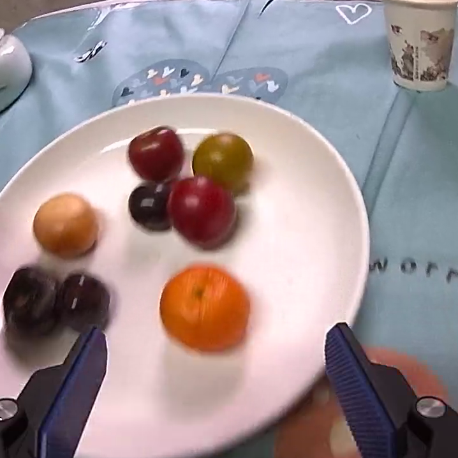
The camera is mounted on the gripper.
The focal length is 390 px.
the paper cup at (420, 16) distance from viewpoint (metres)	0.24
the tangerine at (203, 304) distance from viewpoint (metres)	0.18
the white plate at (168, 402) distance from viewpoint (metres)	0.18
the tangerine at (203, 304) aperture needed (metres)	0.04
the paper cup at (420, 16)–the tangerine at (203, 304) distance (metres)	0.26
